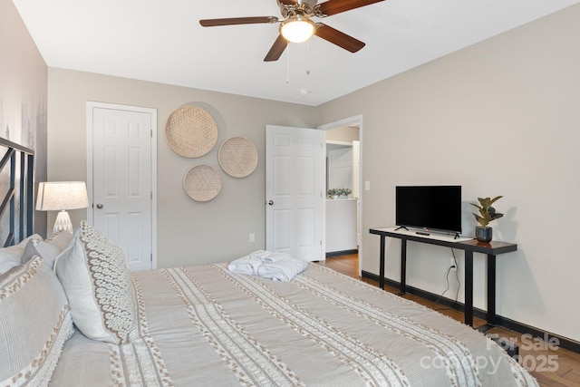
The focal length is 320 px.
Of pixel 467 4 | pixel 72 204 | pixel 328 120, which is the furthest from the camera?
pixel 328 120

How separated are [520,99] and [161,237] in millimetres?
3991

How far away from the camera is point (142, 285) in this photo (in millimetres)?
1982

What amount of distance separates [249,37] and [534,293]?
3156 mm

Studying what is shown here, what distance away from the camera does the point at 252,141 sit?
15.2 ft

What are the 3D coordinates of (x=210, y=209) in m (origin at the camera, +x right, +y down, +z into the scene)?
(-1.07, 0.22, 4.35)

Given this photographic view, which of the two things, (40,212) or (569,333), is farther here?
(40,212)

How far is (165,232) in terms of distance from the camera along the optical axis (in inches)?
160

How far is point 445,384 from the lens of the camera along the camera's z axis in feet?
3.76

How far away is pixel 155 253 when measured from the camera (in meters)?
4.03

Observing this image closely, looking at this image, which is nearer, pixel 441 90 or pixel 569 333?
pixel 569 333

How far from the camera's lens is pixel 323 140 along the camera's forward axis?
509 cm

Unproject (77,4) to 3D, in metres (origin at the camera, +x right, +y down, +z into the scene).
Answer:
(-1.56, -1.38, 2.37)

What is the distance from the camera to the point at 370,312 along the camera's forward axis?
5.11 feet

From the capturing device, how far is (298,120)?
504cm

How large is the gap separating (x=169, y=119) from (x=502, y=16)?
3.54 metres

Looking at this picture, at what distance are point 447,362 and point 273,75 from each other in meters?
3.39

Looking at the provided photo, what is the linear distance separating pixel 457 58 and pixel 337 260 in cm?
330

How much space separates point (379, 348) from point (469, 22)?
8.63 ft

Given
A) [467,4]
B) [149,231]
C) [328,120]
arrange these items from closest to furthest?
[467,4] < [149,231] < [328,120]

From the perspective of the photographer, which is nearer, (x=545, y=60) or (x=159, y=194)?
(x=545, y=60)

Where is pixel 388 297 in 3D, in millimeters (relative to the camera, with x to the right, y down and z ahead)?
(537, 569, 1769)

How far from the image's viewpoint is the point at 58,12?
8.10ft
